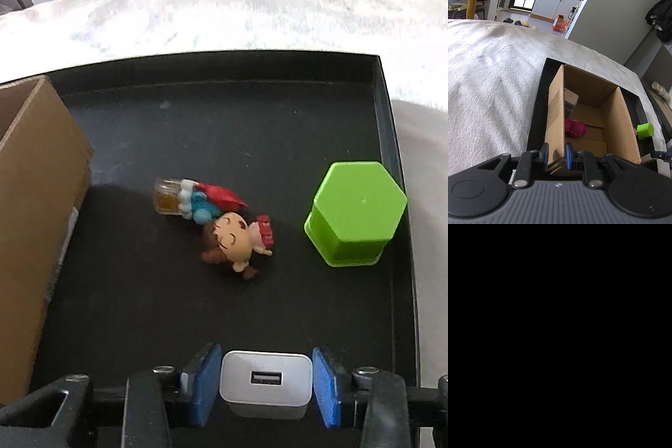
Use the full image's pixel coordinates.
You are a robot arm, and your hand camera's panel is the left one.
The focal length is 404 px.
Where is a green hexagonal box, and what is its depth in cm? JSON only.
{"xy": [357, 212], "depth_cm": 21.0}
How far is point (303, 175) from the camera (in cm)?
28.5
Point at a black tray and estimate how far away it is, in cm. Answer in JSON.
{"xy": [235, 115], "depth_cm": 32.4}
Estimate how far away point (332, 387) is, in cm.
9.9
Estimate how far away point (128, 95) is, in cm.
35.1
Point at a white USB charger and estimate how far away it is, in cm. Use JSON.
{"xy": [266, 383], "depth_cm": 12.4}
